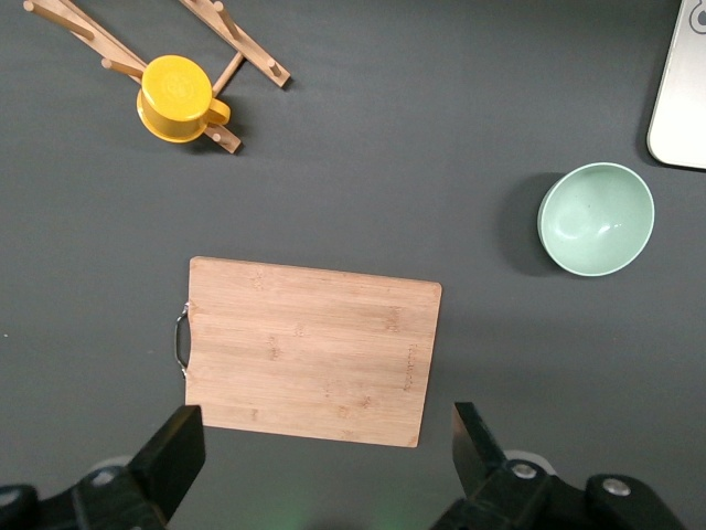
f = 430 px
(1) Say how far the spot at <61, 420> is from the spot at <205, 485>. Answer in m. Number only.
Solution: 0.227
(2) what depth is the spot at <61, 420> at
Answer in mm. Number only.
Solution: 610
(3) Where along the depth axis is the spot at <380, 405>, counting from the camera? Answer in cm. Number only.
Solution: 59.1
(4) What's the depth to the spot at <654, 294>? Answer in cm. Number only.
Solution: 57.4
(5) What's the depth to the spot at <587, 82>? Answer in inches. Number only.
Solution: 20.7
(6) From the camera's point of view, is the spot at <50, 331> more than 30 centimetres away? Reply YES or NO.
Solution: YES
